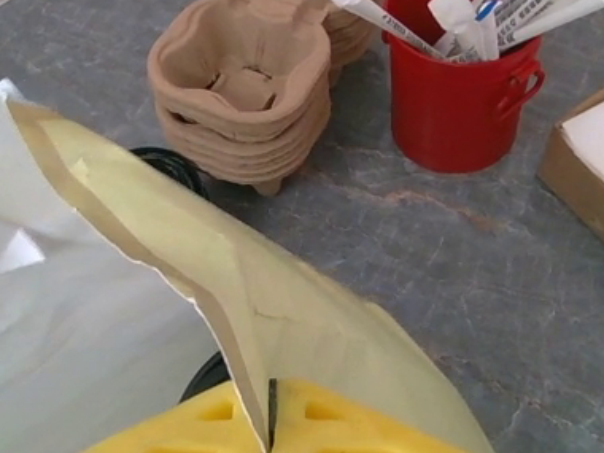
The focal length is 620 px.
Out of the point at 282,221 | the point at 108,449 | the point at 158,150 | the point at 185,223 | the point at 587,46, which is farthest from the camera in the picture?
the point at 587,46

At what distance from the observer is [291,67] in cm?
41.8

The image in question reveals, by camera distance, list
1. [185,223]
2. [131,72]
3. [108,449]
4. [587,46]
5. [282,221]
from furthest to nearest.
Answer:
[131,72]
[587,46]
[282,221]
[185,223]
[108,449]

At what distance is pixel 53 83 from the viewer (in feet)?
1.81

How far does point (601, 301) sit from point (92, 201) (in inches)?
14.63

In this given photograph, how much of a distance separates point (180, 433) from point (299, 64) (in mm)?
333

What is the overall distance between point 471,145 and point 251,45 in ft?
0.54

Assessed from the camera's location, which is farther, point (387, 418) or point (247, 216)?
point (247, 216)

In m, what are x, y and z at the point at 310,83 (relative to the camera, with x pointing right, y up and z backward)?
(0.005, 0.087, -0.374)

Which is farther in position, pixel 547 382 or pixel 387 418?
pixel 547 382

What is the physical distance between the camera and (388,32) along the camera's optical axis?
35.1 centimetres

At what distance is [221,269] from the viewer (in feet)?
0.30

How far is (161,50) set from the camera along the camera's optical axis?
38.2 centimetres

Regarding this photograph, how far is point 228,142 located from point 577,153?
0.21 metres

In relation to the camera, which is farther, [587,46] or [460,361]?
[587,46]

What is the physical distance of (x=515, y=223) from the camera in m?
0.43

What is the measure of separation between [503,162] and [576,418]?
0.17m

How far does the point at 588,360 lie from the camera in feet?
1.24

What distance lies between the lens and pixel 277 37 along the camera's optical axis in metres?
0.41

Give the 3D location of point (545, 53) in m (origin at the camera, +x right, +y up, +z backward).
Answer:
(0.193, 0.138, -0.491)

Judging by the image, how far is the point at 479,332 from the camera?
0.40 metres

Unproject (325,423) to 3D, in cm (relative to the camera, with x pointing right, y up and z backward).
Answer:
(0.3, -2.4, -7.9)

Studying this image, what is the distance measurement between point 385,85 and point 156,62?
7.82 inches
